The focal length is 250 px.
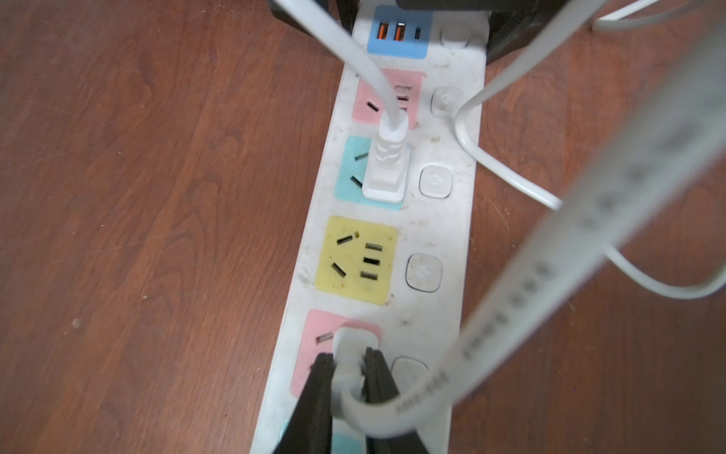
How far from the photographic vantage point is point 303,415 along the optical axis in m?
0.066

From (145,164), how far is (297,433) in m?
0.195

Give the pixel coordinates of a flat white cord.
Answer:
(542, 275)

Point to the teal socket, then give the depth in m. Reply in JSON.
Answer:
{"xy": [348, 169], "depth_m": 0.130}

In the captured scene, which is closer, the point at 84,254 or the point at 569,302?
the point at 569,302

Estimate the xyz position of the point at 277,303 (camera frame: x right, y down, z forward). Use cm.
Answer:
(-4.3, 4.2, 14.5)

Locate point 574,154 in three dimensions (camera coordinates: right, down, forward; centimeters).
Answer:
(13.1, -3.9, 15.0)

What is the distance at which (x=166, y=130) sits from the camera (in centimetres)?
18.2

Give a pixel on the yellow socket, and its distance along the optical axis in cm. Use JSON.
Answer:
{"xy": [356, 259], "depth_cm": 11.8}

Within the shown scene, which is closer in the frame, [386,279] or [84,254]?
[386,279]

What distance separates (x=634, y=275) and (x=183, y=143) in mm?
278

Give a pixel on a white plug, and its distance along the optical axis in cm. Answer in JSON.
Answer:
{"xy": [354, 342], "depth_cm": 10.1}

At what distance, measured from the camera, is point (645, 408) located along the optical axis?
11.9 cm

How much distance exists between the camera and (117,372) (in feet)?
0.475

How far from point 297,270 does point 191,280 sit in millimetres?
81

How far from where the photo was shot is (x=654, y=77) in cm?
15.7

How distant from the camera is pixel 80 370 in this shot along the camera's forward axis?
0.147 meters

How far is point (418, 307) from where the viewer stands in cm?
11.0

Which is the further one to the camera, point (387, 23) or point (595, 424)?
point (387, 23)

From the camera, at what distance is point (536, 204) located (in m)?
0.145

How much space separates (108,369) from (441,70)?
0.807ft
